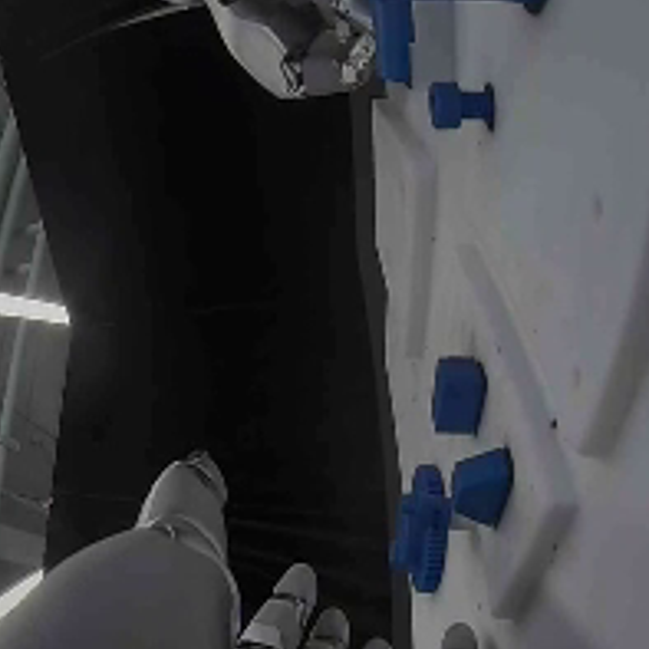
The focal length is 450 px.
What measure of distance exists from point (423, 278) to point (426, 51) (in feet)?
0.315

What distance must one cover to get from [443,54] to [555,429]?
0.370 ft

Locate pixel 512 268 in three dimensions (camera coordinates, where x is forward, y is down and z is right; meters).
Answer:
(0.128, -0.014, 0.053)

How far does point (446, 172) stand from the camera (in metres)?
0.197

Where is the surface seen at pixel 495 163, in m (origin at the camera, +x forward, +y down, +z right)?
(0.133, -0.038, 0.051)

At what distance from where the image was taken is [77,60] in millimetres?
1227

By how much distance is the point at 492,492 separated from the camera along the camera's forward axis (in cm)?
11.7

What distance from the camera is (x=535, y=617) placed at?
103 millimetres

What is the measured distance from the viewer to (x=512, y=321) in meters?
0.131

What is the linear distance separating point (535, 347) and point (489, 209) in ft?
0.143

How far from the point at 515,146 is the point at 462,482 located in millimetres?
70

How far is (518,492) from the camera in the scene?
0.362 feet

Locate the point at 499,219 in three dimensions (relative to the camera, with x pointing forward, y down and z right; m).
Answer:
(0.136, -0.026, 0.052)

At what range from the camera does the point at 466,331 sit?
0.525ft

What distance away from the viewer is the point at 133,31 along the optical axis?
3.856ft

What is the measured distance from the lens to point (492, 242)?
144 mm
